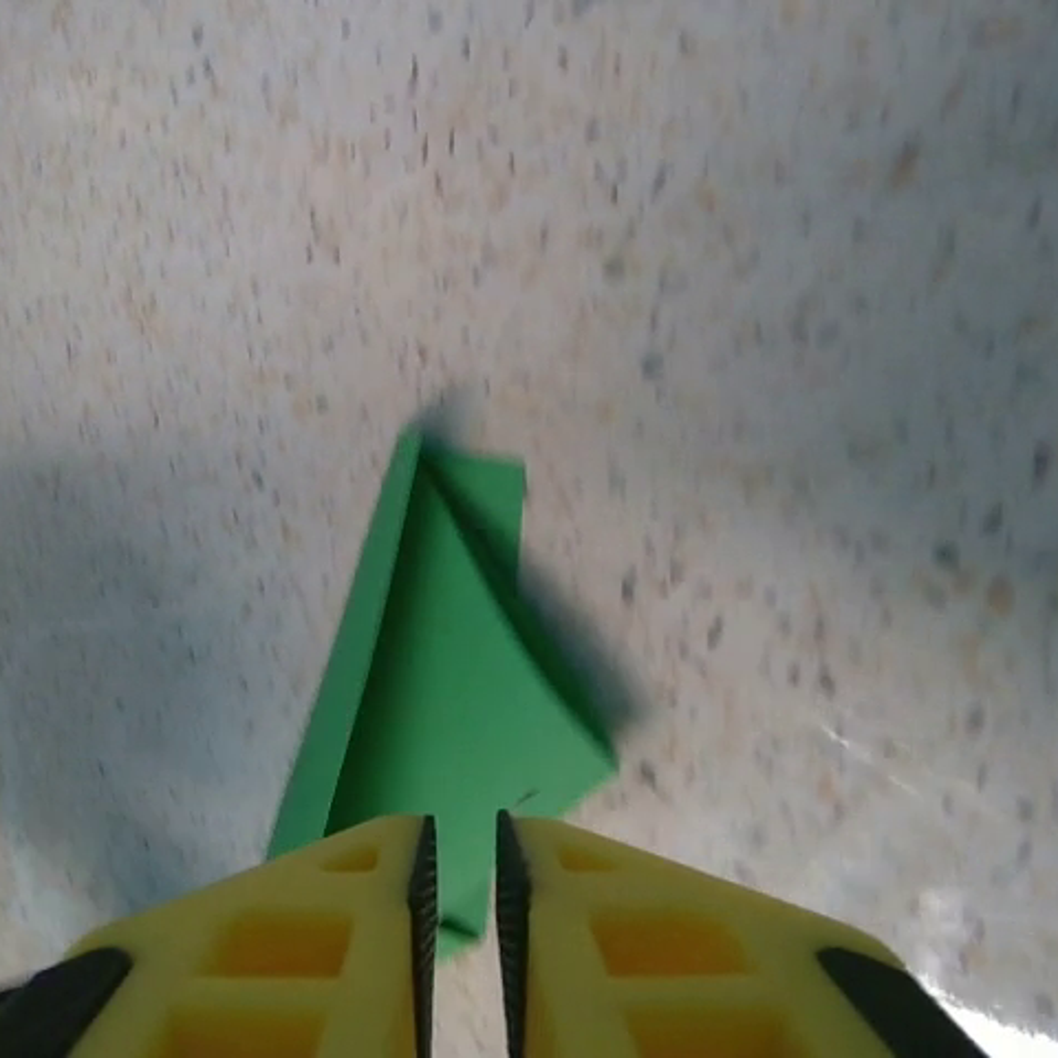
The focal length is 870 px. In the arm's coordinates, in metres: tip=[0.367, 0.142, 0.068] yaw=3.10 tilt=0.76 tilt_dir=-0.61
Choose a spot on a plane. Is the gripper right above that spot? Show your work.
Plane: pixel (452, 662)
Where the gripper would land: (698, 725)
Gap right in the image ≈ -0.049 m
Gap up in the image ≈ 0.004 m
Image right, in the arm's axes = (cos(yaw), sin(yaw)) = (cos(3.10), sin(3.10)) = (-0.999, 0.042)
Image up, in the arm's axes = (-sin(yaw), cos(yaw)) = (-0.042, -0.999)
Move = gap right × image right + gap up × image up = -0.049 × (-0.999, 0.042) + 0.004 × (-0.042, -0.999) = (0.049, -0.006) m
New position = tip + move = (0.367, 0.142) + (0.049, -0.006) = (0.416, 0.136) m
Distance to move = √(0.049² + (-0.006)²) = 0.049 m
Lined up (within 0.02 m)? 0.049 ≥ 0.02, so no
